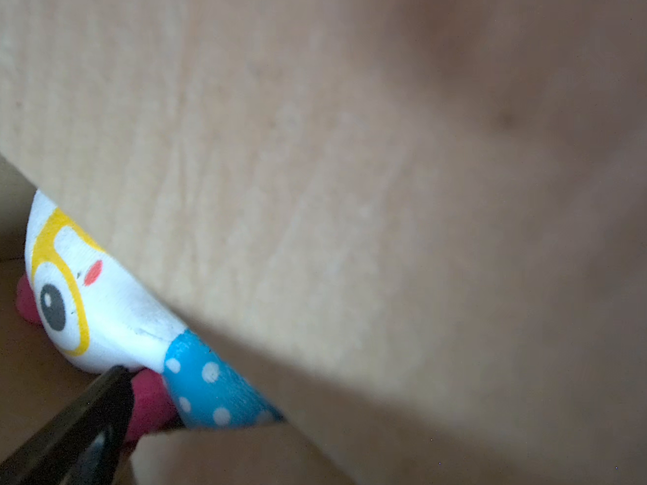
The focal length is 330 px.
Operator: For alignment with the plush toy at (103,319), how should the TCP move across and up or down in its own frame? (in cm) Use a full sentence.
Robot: The alignment correction needed for the plush toy at (103,319) in the end effector's frame is 8.2cm to the left and 2.8cm down.
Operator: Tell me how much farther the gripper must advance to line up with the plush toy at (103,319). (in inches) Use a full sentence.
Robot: For the fingertips to be even with the plush toy at (103,319), the arm must advance 2.0in.
